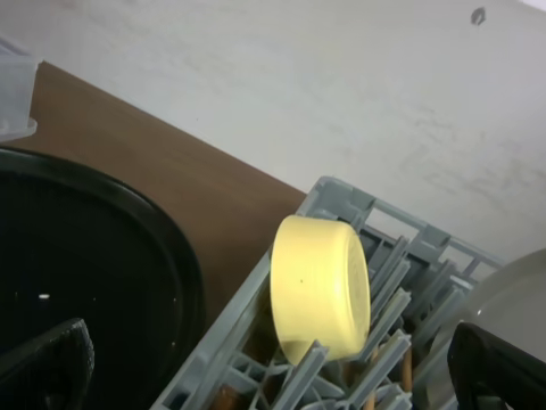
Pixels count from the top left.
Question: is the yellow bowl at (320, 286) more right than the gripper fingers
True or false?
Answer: True

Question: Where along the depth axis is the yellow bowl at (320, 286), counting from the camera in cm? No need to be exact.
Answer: Approx. 24 centimetres

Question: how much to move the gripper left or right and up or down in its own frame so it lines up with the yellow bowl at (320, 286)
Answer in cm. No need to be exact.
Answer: Right: 4 centimetres, then down: 8 centimetres

